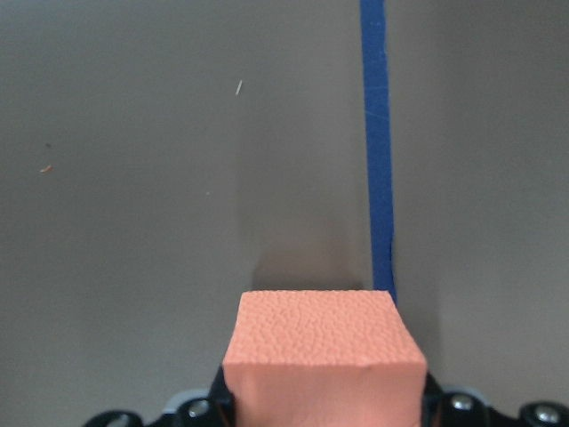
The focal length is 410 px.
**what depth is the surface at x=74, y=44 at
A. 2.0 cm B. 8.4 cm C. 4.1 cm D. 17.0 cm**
D

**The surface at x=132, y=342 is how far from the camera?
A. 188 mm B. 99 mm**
A

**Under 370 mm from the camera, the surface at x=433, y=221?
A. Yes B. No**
A

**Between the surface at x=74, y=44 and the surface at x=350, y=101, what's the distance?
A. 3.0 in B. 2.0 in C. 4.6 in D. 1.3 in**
C

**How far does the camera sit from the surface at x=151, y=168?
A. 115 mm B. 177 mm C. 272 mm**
B

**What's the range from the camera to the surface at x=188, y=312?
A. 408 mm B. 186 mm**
B

